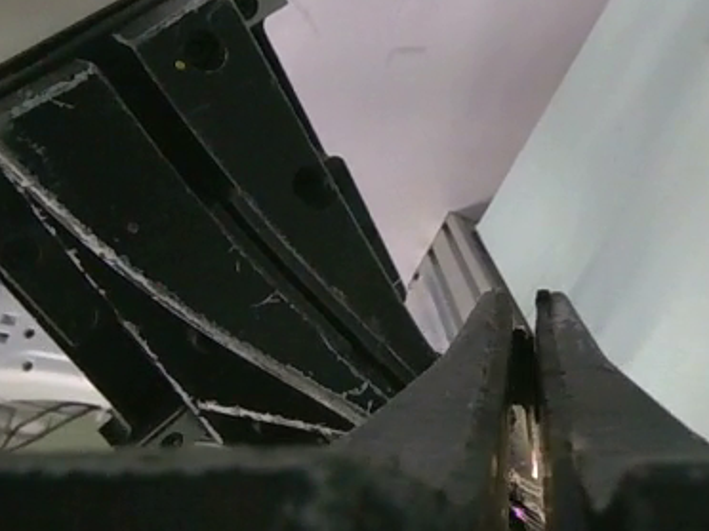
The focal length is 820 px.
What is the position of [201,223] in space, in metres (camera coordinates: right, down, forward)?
(-0.027, -0.008, 0.159)

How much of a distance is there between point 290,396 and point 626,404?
0.096 metres

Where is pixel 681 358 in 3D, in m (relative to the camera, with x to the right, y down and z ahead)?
(0.176, 0.052, 0.424)

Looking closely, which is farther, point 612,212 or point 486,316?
point 612,212

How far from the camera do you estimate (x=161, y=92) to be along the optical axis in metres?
0.157

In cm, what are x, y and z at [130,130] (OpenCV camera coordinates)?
(-3.8, -2.4, 15.5)

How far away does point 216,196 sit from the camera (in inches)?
6.43

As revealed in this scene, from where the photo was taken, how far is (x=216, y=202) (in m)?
0.163

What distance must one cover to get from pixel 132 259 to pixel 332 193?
3.9 centimetres

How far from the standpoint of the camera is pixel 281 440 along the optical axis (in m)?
0.185

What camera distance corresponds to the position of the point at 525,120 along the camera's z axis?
766 millimetres

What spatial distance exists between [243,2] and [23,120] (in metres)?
0.053

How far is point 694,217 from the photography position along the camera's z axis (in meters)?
0.451

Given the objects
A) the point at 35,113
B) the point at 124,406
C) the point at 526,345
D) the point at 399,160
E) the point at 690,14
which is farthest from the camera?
the point at 399,160

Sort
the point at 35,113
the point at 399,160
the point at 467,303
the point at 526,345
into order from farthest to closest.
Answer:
the point at 399,160 → the point at 467,303 → the point at 35,113 → the point at 526,345

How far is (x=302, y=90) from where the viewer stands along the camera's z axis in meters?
0.737

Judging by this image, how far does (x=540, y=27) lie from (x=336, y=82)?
191mm

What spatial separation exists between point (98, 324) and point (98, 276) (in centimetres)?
1.5

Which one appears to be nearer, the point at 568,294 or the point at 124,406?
the point at 124,406

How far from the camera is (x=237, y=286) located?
0.159 meters

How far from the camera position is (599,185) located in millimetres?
562

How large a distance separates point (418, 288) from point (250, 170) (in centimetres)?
64.9
